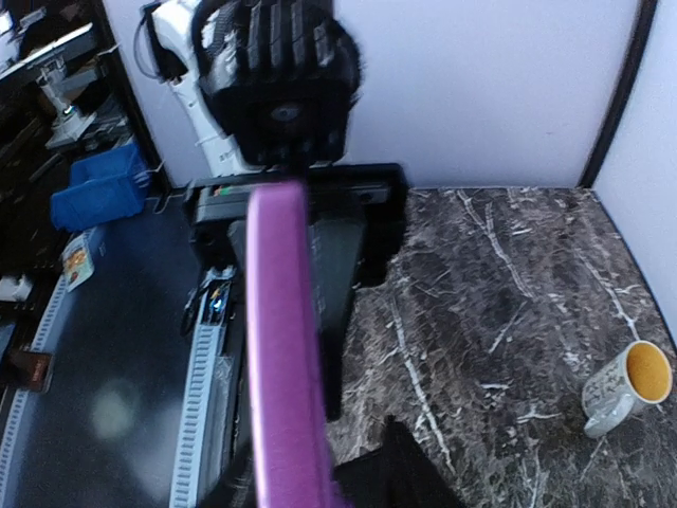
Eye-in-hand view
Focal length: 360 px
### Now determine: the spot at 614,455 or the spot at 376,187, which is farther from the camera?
The spot at 614,455

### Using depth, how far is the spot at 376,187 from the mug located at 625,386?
41.4 centimeters

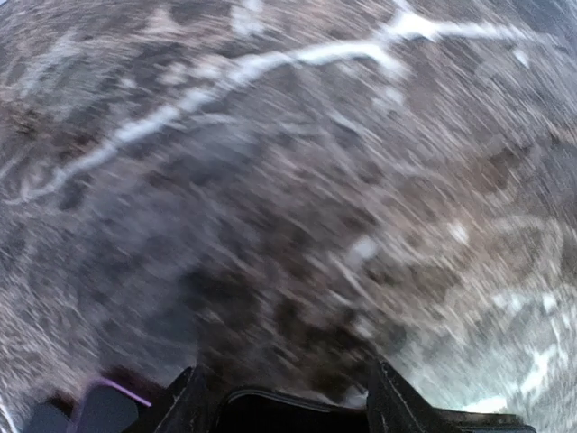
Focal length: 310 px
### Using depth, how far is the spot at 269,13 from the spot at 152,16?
5.0 centimeters

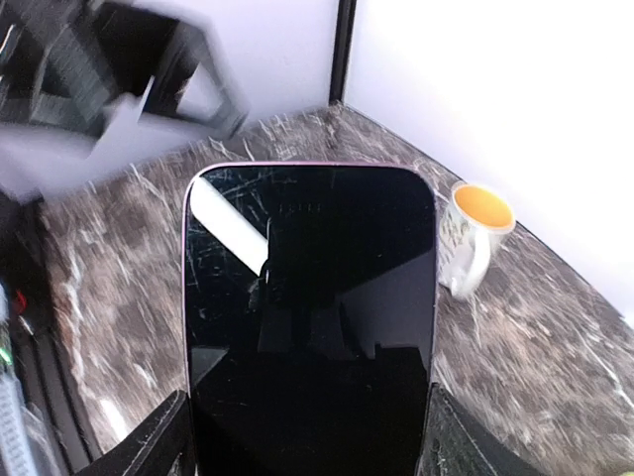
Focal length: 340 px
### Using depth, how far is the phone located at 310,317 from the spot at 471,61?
64.0 centimeters

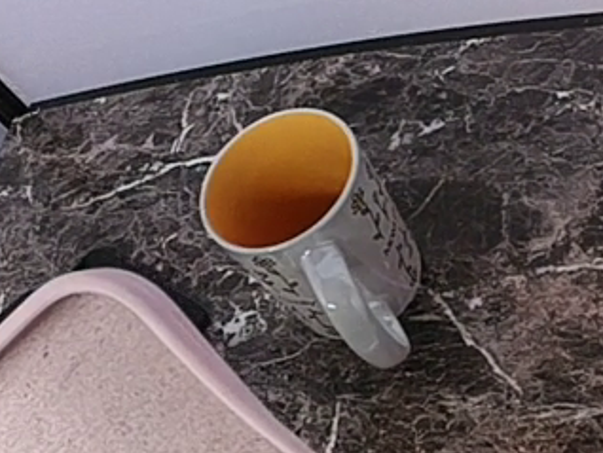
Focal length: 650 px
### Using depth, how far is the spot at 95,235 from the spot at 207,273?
13.6 centimeters

